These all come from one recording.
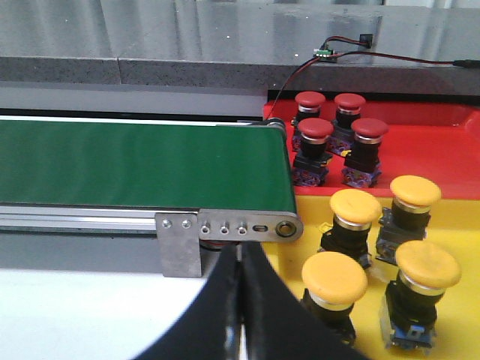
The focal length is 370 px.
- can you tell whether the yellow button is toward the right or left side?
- right
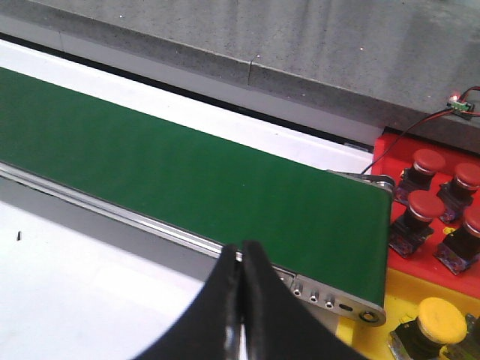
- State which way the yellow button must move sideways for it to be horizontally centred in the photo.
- left
